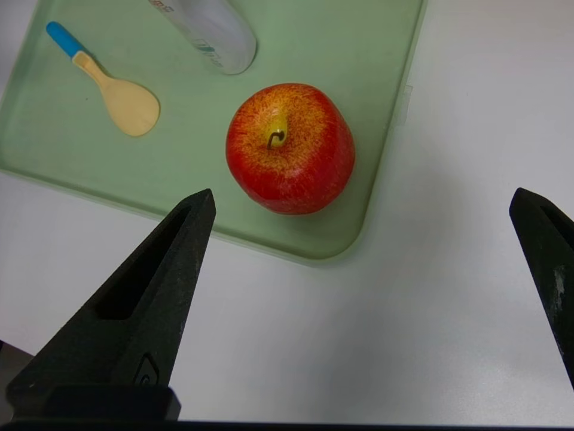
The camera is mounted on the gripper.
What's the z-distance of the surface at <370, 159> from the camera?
~27.0 cm
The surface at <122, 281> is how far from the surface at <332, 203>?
~20.1 cm
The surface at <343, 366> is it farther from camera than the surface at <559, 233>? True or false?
True
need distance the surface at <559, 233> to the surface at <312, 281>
~19.6 cm
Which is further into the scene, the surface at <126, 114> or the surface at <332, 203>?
The surface at <126, 114>
